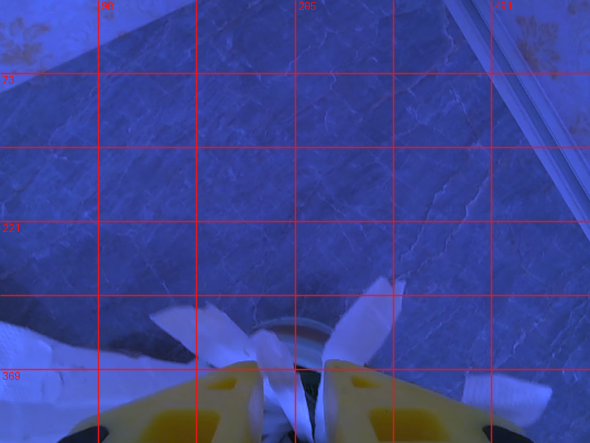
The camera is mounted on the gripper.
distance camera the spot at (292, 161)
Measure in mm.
307

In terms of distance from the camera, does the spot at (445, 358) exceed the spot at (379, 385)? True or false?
true

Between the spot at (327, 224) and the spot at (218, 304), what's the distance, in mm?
93

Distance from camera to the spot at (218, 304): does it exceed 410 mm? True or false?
false

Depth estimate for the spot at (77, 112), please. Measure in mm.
322

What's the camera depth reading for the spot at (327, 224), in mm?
299

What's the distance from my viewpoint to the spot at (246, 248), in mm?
299

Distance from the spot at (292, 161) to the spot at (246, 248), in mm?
70

